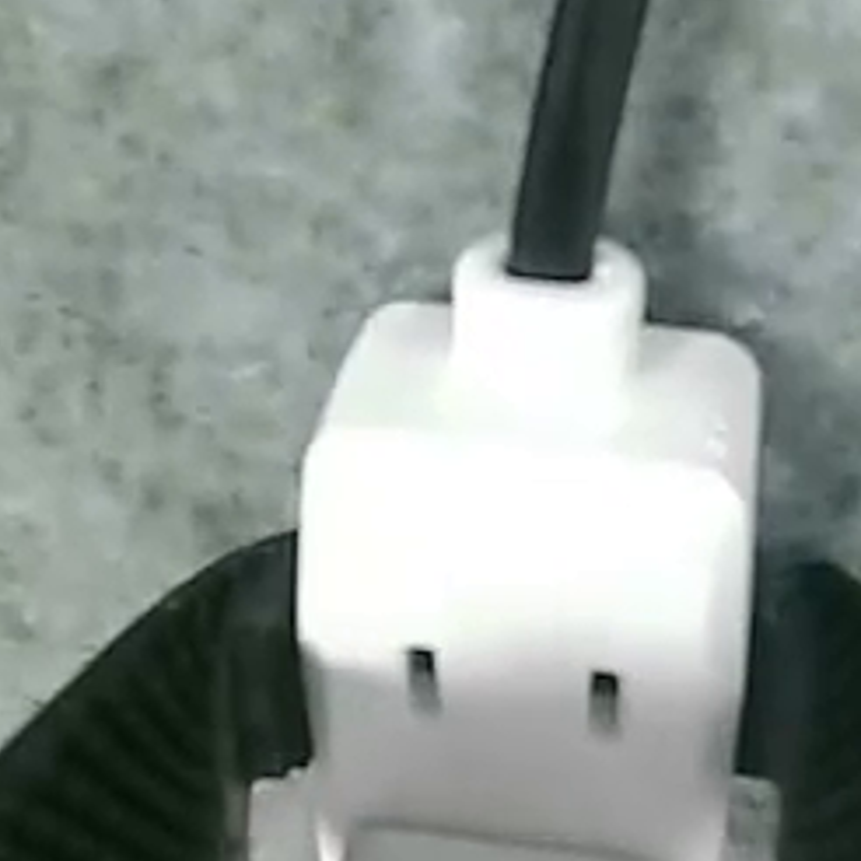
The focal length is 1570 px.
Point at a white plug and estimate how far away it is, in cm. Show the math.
Pixel: (526, 558)
Opposite edges: (312, 698), (735, 719)
Apparent size = √((735 - 312)² + (719 - 698)²) = 424 px
Actual size ≈ 2.9 cm
Depth = focal length × actual size / apparent size = 1570 × 2.9 / 424 = 10.7 cm
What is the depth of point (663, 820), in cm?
10.7
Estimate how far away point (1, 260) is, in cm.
11.7
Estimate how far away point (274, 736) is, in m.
0.11
